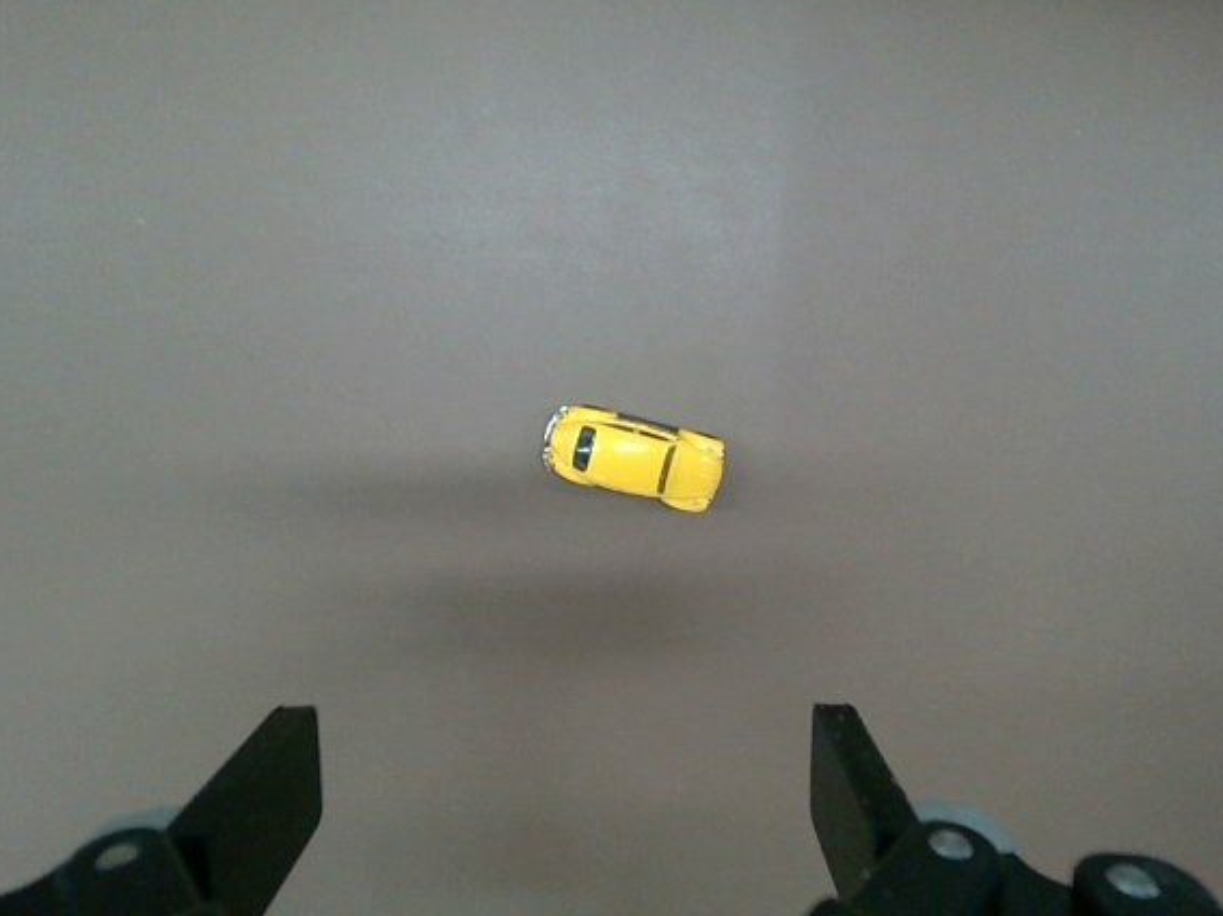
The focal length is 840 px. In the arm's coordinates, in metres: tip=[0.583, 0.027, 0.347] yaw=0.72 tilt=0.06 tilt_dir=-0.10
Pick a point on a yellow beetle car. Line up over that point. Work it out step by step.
Yellow beetle car: at (593, 446)
Where the gripper would land: (579, 440)
Gap right in the picture ≈ 0.008 m
Gap up in the picture ≈ -0.003 m
Picture right, in the arm's axes = (cos(yaw), sin(yaw)) = (cos(0.72), sin(0.72)) = (0.752, 0.659)
Picture up, in the arm's axes = (-sin(yaw), cos(yaw)) = (-0.659, 0.752)
Move = gap right × picture right + gap up × picture up = 0.008 × (0.752, 0.659) + (-0.003) × (-0.659, 0.752) = (0.008, 0.003) m
Goal = tip + move = (0.583, 0.027) + (0.008, 0.003) = (0.591, 0.030) m
Distance to move = √(0.008² + 0.003²) = 0.009 m
Lined up before moving (within 0.02 m)? 0.009 < 0.02, so yes
